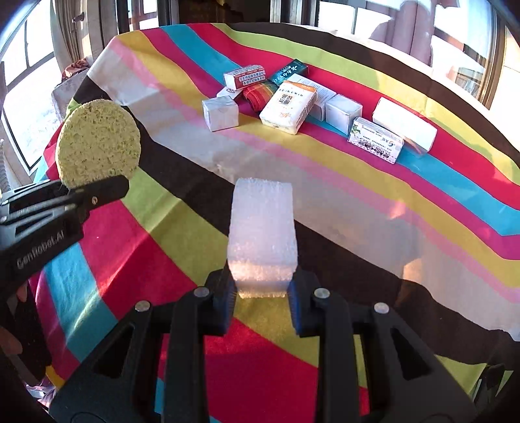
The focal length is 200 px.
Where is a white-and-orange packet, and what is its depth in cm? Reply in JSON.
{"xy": [287, 109], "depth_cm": 24.5}
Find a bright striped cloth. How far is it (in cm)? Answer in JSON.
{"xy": [357, 202], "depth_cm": 18.9}
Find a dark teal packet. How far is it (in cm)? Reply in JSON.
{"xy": [289, 72], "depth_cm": 29.8}
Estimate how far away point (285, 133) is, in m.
0.26
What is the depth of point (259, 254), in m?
0.10
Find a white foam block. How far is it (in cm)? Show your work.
Location: (262, 241)
Edges: (228, 238), (296, 237)
Size in pixels = sqrt((296 - 228)^2 + (238 - 237)^2) = 68 px
Real size ≈ 3.6 cm
Depth = focal length * real size / size in pixels = 200 * 3.6 / 68 = 10.6 cm
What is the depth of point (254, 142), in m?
0.24
